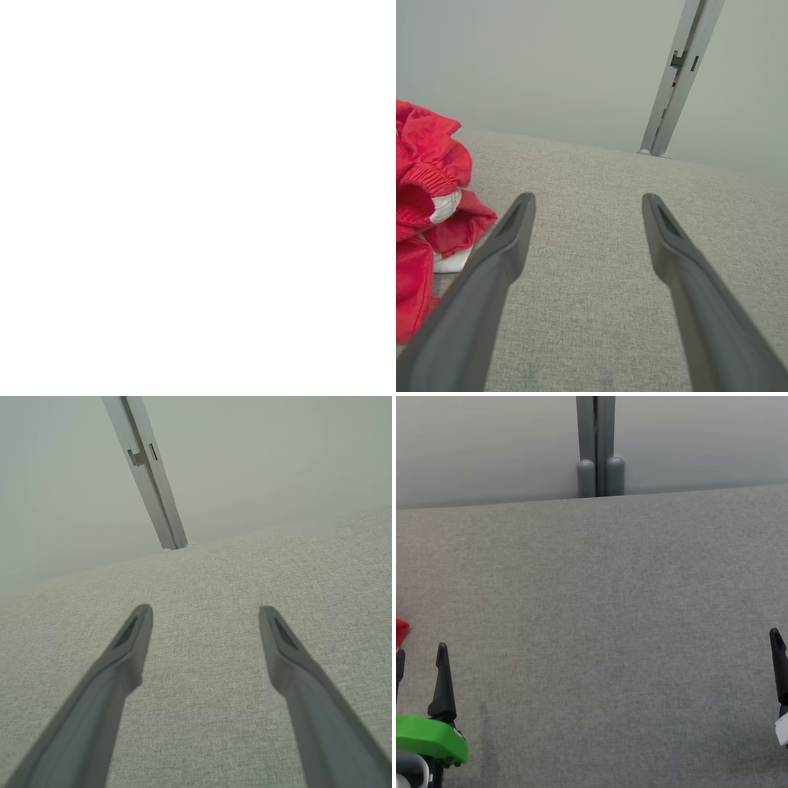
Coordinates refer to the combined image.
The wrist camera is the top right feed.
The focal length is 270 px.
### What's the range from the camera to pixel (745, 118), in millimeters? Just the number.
707

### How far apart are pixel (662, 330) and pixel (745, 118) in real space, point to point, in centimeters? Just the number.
68.7

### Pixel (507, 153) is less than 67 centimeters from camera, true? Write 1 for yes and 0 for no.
1

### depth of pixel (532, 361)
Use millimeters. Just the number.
177

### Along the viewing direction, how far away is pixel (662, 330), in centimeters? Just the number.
20.8

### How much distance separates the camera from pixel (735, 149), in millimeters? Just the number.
762

